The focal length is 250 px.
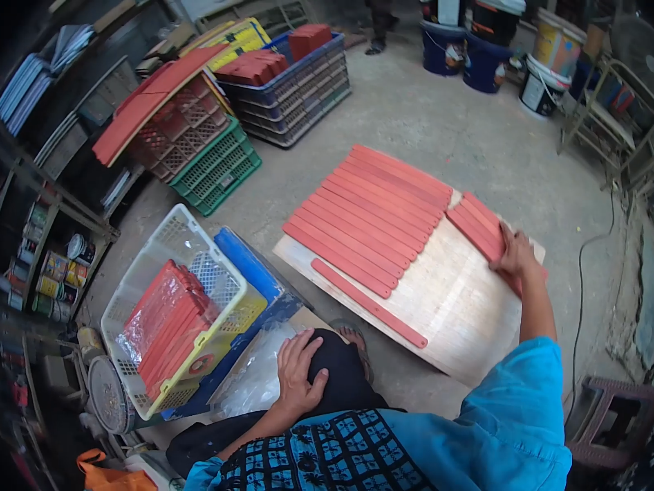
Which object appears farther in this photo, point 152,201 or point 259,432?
point 152,201

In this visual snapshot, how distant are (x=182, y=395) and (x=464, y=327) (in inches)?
27.62

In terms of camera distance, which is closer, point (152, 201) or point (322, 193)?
point (322, 193)

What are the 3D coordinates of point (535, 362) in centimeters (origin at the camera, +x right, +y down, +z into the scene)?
(28.0, 15.8, 22.4)

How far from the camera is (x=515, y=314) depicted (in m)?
0.446

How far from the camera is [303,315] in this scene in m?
0.731

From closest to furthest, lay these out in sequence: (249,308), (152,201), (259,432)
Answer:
(259,432) → (249,308) → (152,201)

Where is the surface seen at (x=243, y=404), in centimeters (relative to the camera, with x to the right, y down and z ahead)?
(-25.6, 47.0, 61.2)

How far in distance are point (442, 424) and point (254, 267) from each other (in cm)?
56.1

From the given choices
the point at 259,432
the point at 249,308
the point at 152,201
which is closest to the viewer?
the point at 259,432

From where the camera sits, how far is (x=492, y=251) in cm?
48.6

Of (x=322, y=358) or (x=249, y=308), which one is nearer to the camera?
(x=322, y=358)

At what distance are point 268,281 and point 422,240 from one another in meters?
0.386

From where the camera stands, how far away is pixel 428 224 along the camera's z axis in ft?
1.799

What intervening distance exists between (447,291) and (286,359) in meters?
0.364

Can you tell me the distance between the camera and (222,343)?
0.532 m

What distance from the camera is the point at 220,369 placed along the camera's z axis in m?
0.577

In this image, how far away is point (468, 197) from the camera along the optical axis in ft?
1.841

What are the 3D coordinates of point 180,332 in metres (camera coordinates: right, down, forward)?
(-0.351, 0.203, 0.497)

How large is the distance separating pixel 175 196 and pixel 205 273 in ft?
3.361

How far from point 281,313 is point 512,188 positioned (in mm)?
1067

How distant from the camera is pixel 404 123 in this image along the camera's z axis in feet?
3.677

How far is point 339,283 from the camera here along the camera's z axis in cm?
54.5
